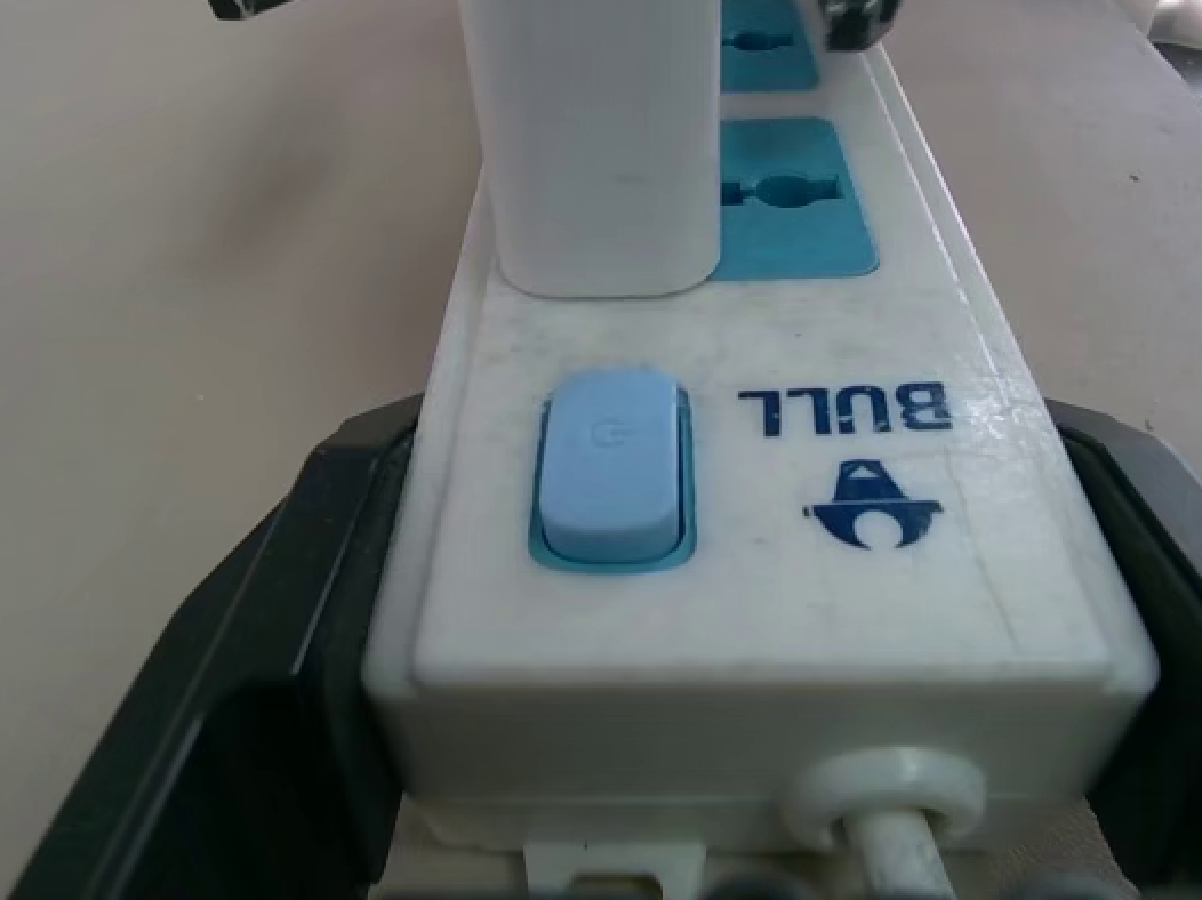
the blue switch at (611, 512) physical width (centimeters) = 1.2
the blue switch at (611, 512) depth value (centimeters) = 6.6
